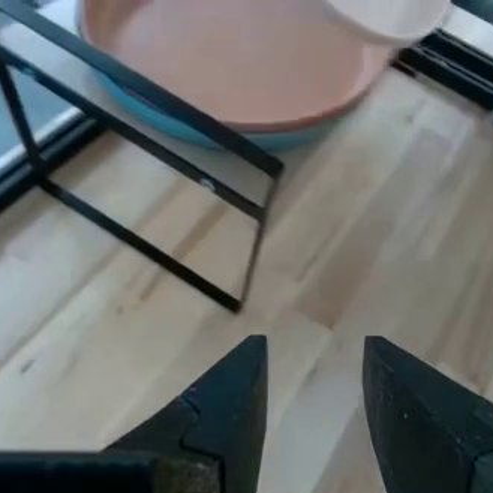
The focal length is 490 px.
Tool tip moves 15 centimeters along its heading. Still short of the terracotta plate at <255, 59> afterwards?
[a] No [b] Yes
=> [b]
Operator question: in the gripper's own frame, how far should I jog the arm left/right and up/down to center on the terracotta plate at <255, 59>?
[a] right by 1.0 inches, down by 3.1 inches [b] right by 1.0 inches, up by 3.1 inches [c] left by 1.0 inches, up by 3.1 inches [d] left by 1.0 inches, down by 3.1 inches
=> [c]
